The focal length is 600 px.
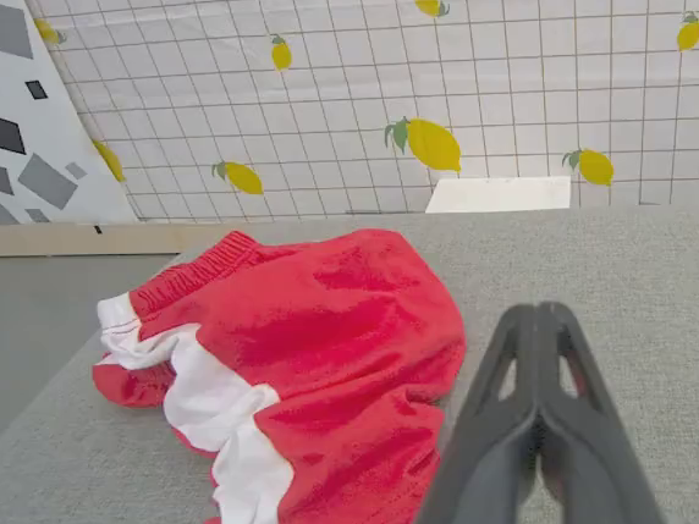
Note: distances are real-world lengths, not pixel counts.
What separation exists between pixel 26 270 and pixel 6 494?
115.6cm

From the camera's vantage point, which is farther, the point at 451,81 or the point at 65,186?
the point at 65,186

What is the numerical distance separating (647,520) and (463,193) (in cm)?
90.7

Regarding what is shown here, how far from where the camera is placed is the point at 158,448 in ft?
1.077

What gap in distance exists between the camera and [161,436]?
33.5 cm

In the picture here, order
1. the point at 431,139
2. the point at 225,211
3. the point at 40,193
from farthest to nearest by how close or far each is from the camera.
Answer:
the point at 40,193 > the point at 225,211 > the point at 431,139

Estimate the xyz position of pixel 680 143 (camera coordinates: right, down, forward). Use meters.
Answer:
(0.497, -0.188, 0.823)

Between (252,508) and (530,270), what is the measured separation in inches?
8.41

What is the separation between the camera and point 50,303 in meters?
1.258

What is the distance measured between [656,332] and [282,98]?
0.822m

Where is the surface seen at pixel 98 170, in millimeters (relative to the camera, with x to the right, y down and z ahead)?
(-432, -164, 1216)

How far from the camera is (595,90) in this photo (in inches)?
32.51

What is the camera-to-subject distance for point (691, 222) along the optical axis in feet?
1.222

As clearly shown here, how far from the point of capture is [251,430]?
249mm

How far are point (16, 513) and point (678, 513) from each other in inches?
12.14

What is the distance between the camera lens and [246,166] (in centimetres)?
110.9

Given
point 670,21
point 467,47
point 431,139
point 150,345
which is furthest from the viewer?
point 431,139

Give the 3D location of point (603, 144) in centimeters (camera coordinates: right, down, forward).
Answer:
(38.7, -18.8, 86.6)

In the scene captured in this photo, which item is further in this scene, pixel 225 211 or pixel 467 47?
pixel 225 211

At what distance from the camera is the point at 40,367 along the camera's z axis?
109.7 cm

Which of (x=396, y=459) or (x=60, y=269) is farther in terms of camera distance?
(x=60, y=269)

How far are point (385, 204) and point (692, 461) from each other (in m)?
0.866

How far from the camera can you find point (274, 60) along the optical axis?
3.196ft
